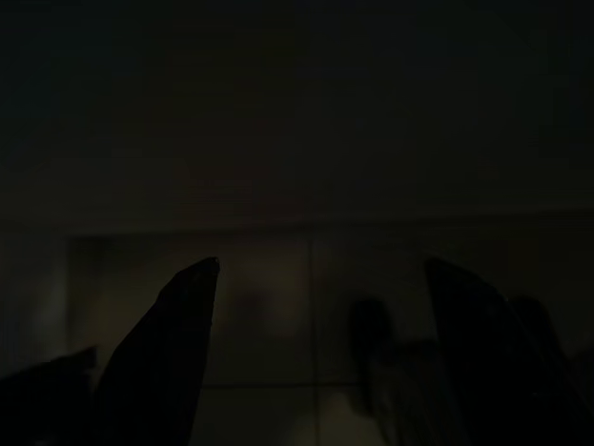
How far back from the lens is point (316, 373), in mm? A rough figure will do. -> 622 mm
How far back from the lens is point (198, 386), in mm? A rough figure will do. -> 90 mm
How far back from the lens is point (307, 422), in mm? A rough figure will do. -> 609 mm
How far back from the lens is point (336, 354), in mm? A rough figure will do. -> 625 mm
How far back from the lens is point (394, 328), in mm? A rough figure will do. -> 620 mm
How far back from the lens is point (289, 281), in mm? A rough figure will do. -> 648 mm
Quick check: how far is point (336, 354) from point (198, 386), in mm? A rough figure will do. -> 569 mm
